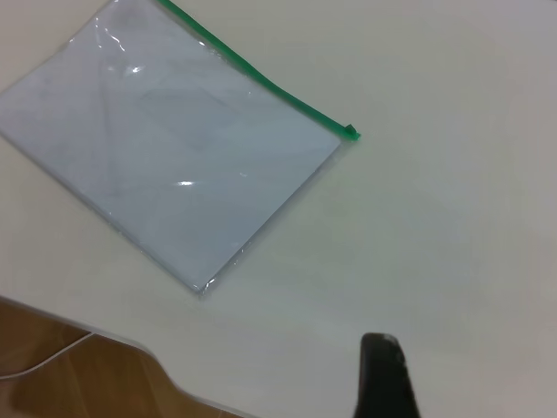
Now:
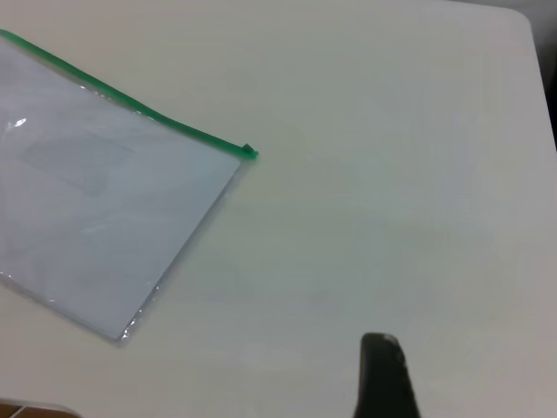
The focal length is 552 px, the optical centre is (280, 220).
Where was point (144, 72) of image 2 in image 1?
[261, 37]
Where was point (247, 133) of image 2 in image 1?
[352, 114]
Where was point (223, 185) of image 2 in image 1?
[320, 162]
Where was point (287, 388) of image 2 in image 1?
[352, 373]
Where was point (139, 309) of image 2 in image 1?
[222, 268]
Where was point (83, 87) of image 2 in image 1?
[202, 44]
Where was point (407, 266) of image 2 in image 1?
[495, 277]
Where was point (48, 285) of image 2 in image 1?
[143, 228]
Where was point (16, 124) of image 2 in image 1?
[135, 70]
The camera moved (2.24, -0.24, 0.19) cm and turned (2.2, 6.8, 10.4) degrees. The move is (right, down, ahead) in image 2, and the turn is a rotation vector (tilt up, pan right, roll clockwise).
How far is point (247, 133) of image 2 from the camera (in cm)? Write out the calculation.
Same point in image 1: (352, 114)
Lens distortion: small
With the camera's turn undone = (352, 114) rotated by (-2.2, -6.8, -10.4) degrees = (268, 131)
Disparity in x = 268 - 247 = 21 px
Pixels from centre = 268 - 280 = -12 px
Depth = (focal length * move right - pixels from centre * move ahead) / disparity = (552 * 2.24 - (-12) * 0.19) / 21 = (1236.48 - (-2.28)) / 21 = 1238.76 / 21 = 59.0 cm
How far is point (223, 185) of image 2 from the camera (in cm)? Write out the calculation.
Same point in image 1: (320, 162)
Lens distortion: small
With the camera's turn undone = (320, 162) rotated by (-2.2, -6.8, -10.4) degrees = (246, 183)
Disparity in x = 246 - 223 = 23 px
Pixels from centre = 246 - 280 = -34 px
Depth = (focal length * move right - pixels from centre * move ahead) / disparity = (552 * 2.24 - (-34) * 0.19) / 23 = (1236.48 - (-6.46)) / 23 = 1242.94 / 23 = 54.0 cm
